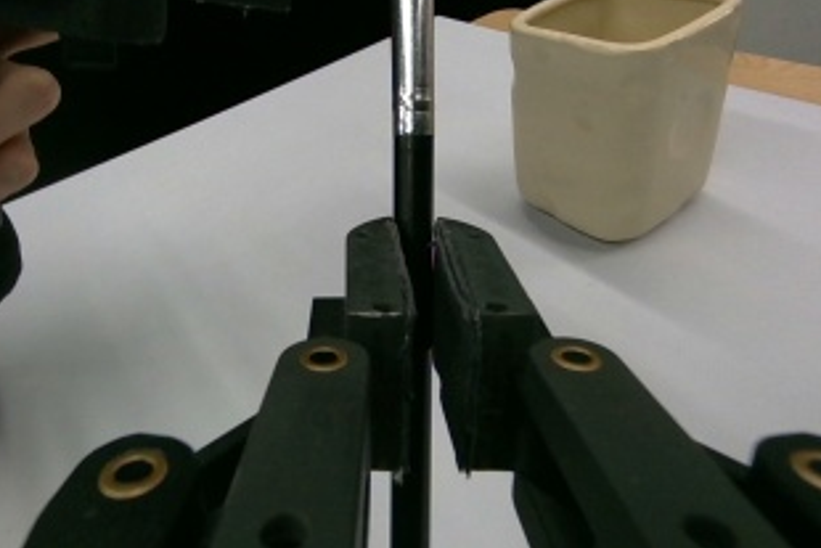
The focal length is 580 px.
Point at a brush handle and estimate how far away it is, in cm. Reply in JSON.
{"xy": [414, 181], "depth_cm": 8.6}
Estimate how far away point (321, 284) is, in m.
0.32
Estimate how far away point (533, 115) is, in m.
0.28
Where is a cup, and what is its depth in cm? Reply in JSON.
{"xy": [626, 101], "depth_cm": 24.0}
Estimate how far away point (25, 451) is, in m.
0.26
